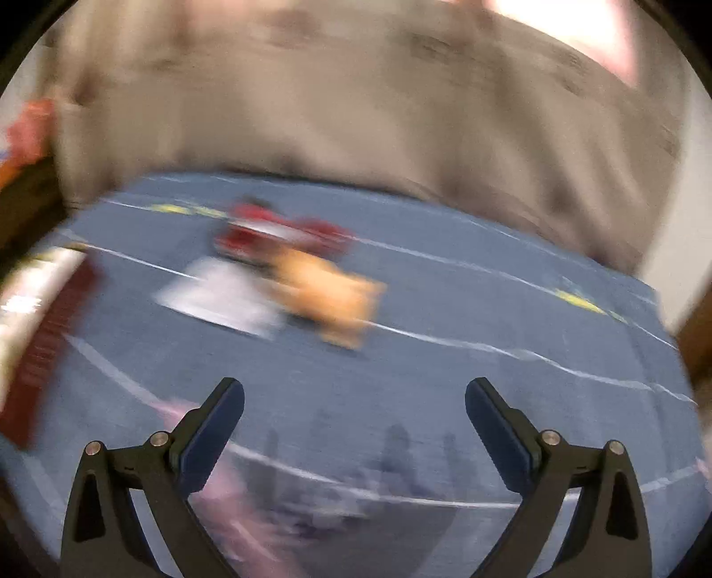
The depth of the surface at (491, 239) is 14.6 inches.
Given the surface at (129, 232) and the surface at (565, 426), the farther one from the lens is the surface at (129, 232).
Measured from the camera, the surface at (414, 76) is 11.7 inches away.
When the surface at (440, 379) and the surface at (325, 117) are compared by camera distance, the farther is the surface at (325, 117).
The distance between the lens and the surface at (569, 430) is 6.1 inches.
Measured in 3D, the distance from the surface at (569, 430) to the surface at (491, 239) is 11.7 inches.
